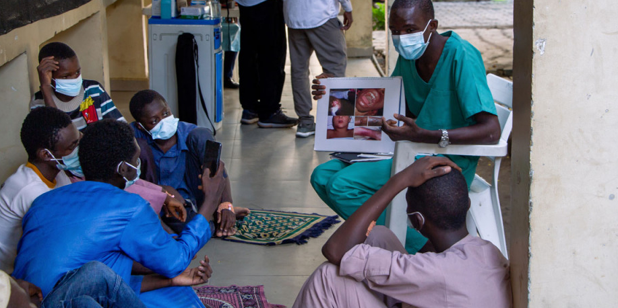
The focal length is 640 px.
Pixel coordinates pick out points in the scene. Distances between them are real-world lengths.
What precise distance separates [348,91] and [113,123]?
52.8 inches

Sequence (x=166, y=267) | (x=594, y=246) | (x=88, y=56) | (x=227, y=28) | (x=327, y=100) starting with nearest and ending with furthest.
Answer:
1. (x=594, y=246)
2. (x=166, y=267)
3. (x=327, y=100)
4. (x=88, y=56)
5. (x=227, y=28)

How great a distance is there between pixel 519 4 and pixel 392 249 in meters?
0.94

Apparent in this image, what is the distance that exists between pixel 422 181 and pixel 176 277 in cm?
104

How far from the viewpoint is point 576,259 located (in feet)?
6.09

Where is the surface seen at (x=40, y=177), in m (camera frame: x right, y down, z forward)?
(-1.11, 0.10, 2.63)

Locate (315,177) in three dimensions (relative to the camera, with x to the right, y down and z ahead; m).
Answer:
(0.04, 0.13, 3.43)

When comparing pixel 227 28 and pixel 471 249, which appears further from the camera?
pixel 227 28

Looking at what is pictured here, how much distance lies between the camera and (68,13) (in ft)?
15.1

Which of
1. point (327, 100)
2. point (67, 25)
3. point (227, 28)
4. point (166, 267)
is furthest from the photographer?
point (227, 28)

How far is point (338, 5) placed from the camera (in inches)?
237

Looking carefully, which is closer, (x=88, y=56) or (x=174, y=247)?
(x=174, y=247)

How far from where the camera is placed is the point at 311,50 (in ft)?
20.3

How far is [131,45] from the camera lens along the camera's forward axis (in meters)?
7.58

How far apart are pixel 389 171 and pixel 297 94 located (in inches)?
122

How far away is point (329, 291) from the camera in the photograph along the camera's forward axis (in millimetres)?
2131

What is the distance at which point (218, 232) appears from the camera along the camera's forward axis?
146 inches

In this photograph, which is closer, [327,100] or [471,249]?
[471,249]

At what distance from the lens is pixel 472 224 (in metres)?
3.17

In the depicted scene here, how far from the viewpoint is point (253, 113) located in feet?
21.7

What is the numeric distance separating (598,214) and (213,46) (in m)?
4.63

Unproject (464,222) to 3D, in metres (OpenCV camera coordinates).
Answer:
(0.53, 0.24, 2.19)

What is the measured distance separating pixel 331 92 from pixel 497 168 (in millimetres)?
934
